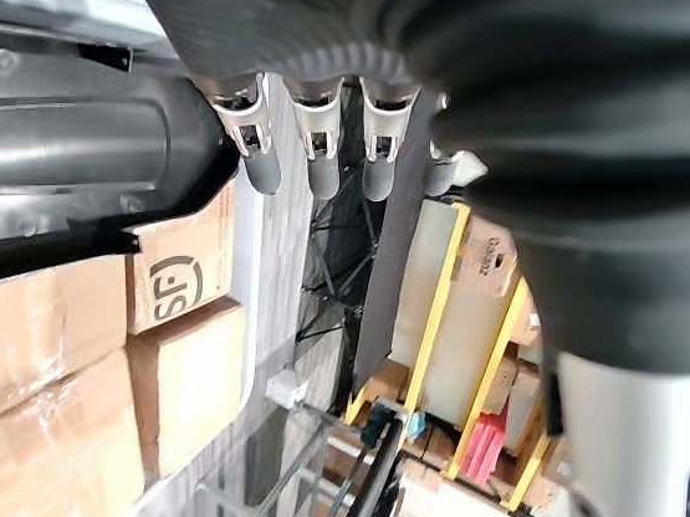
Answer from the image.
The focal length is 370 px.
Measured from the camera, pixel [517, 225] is 60 millimeters away.
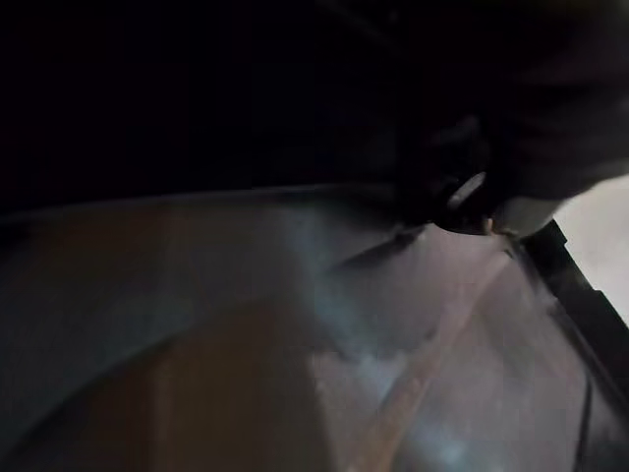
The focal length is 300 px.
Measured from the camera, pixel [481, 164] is 57 millimeters away.
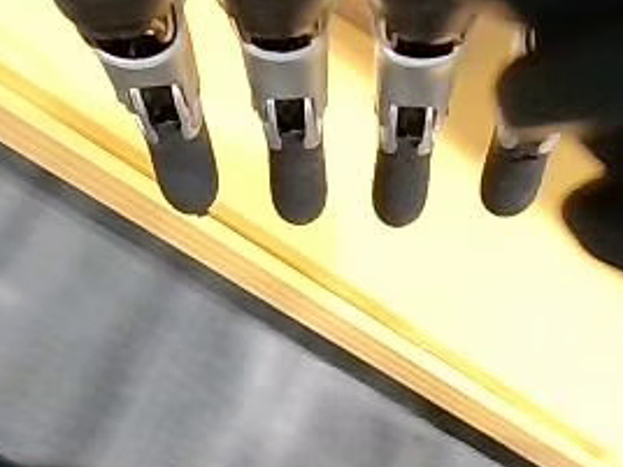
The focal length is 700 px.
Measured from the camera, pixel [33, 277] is 515 millimeters away.
